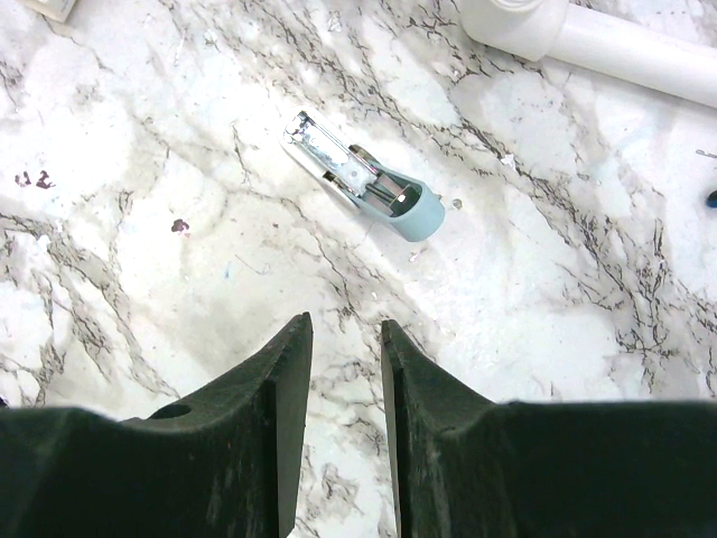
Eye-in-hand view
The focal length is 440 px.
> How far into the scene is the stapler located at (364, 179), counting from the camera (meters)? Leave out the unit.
0.226
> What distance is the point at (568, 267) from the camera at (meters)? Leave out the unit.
0.249
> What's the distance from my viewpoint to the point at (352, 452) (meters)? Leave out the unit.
0.251
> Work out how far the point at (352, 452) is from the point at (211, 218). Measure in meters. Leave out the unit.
0.155
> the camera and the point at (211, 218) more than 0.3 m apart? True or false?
False
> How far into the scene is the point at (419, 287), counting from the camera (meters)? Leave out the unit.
0.248
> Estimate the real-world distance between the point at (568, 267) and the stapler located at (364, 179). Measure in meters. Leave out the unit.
0.127
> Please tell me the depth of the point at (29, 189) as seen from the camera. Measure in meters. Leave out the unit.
0.242
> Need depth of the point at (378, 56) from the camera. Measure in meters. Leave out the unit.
0.242
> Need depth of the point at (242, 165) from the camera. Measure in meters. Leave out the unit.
0.243
